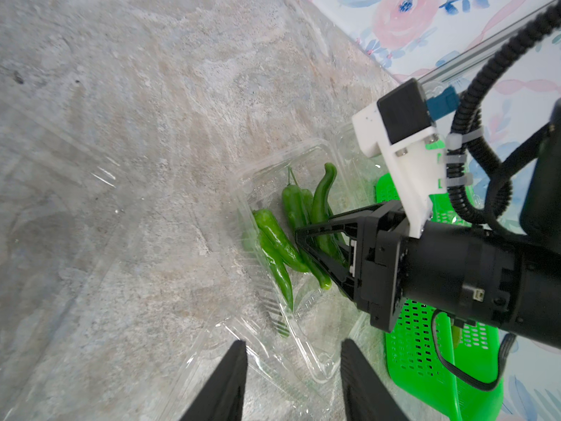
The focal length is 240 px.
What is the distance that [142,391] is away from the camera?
6.18 inches

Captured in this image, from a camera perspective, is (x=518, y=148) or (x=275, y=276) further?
(x=275, y=276)

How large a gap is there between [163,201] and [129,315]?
0.08 meters

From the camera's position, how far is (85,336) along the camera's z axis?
14.6 cm

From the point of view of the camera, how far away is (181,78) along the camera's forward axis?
213 mm

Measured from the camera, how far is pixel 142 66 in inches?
7.66

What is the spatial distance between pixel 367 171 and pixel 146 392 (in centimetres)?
37.7

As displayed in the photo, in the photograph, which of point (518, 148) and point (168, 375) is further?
point (168, 375)

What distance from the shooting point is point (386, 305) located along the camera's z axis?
148 mm

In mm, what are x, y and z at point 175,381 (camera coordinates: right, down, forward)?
(-73, 113, 169)

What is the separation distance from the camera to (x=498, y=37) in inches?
19.72

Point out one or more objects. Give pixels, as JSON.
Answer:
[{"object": "clear thin plastic punnet", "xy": [280, 158]}]

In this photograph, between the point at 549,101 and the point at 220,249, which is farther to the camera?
the point at 549,101

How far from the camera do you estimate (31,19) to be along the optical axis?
6.22 inches

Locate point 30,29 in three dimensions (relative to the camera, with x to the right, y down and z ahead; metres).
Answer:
(-0.153, -0.105, 0.157)

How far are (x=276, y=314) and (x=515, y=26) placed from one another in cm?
73.3

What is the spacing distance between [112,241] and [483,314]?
0.779 ft

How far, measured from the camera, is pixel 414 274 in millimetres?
152
